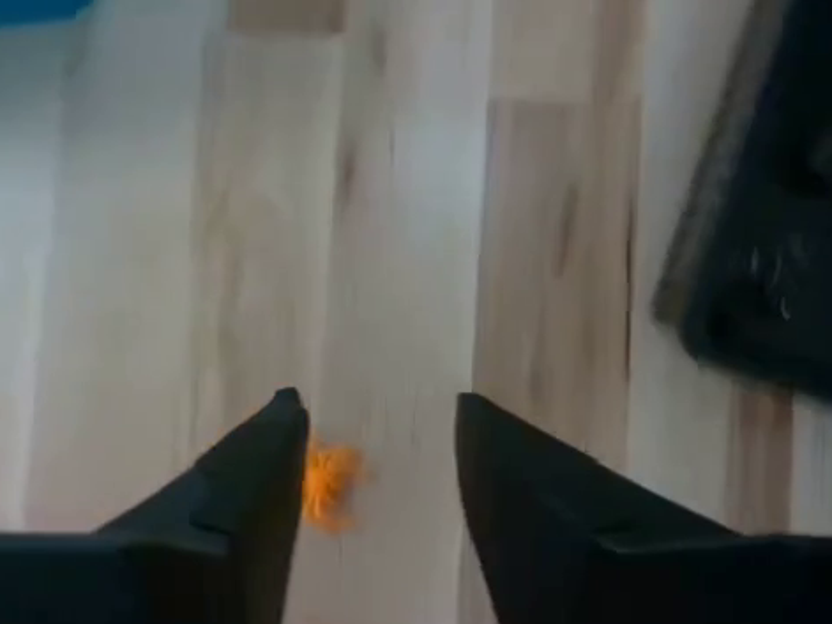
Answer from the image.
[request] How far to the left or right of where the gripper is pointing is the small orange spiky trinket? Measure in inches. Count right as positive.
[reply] -0.4
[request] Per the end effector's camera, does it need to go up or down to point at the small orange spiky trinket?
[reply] down
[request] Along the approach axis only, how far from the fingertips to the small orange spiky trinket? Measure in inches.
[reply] 1.9
